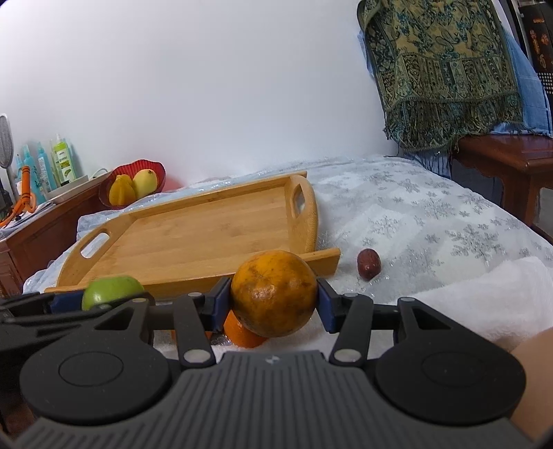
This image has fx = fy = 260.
1. In this photo, does the spot at (351, 313) lie less than 4.3 cm from the point the shot was taken from?
A. Yes
B. No
B
2. Give the 3D distance separating the spot at (152, 410) and the spot at (318, 166).
A. 28.1 cm
B. 119.4 cm
C. 57.9 cm
D. 246.1 cm
C
3. For this image, determine the depth of the spot at (226, 82).
A. 131.3 cm
B. 69.7 cm
B
4. Checking: how far is the spot at (476, 297) from my camera right now?
A. 11.8 cm
B. 5.6 cm
A
